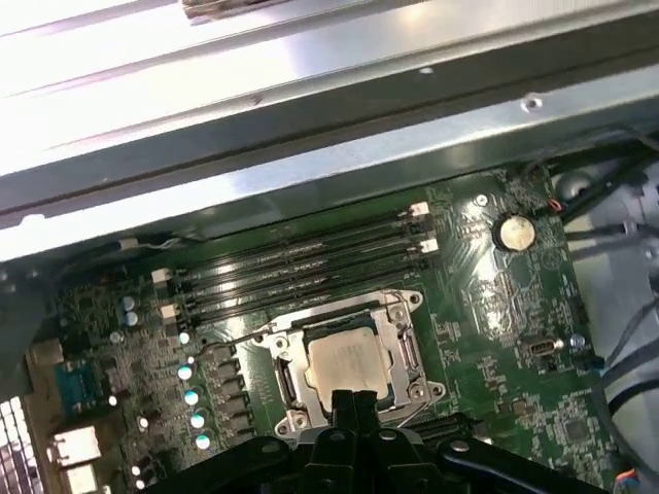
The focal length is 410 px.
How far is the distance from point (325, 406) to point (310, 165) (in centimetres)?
17.6

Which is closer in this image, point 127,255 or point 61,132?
point 127,255

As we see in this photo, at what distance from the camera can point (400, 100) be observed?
9.0cm

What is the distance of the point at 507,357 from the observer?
23.9 centimetres

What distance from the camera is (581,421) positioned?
23.9 centimetres

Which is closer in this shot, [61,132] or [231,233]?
[231,233]

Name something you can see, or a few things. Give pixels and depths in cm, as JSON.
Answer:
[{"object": "cover", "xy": [291, 374], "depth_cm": 23.3}, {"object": "round coin battery", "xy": [515, 231], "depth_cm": 23.3}]

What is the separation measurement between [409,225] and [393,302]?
4.5 centimetres

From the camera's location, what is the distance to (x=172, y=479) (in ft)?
0.31

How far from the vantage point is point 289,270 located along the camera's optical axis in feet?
0.78

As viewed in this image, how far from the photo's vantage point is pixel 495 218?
24.0 centimetres

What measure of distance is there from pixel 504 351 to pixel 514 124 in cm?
18.3

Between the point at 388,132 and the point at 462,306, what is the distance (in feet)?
0.57

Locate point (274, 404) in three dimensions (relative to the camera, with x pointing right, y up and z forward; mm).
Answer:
(-31, -90, 239)

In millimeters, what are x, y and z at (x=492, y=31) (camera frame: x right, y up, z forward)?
(110, 146, 268)

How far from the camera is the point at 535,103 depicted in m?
0.09

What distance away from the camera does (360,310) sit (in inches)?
9.32

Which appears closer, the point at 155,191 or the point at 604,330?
the point at 155,191
